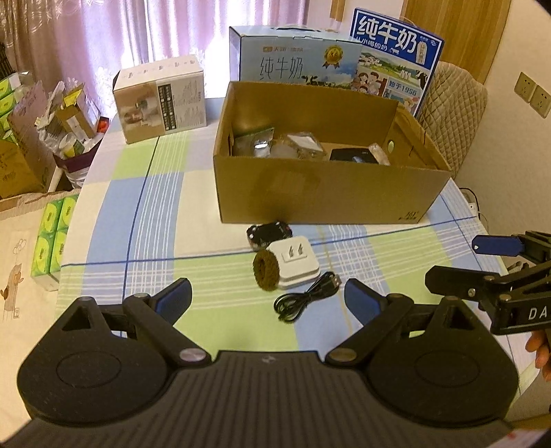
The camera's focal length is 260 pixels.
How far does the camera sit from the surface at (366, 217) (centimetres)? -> That's 37.0 centimetres.
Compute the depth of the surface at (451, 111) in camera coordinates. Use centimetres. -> Looks like 65.3 centimetres.
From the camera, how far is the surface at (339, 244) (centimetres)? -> It's roughly 36.5 centimetres from the lens.
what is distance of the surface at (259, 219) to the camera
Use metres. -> Estimated at 0.362 metres.
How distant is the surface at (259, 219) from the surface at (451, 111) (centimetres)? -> Roughly 79.3 centimetres.
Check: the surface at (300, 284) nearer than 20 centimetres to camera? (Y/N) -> N
